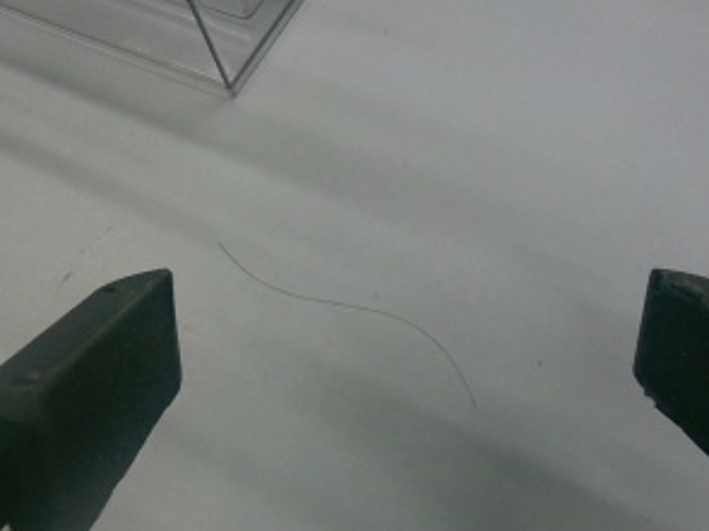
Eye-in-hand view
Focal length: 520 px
the point at 56,512 depth: 6.2 centimetres
the point at 75,174 range from camera: 17.0 centimetres
farther item, the point at 419,267 vs the point at 674,20: the point at 674,20
the point at 707,239 distance from lens: 14.3 centimetres
the point at 604,164 z distance from camera: 15.5 centimetres
the point at 520,114 camera depth: 16.4 centimetres
distance the point at 56,512 to the point at 520,114: 15.5 centimetres
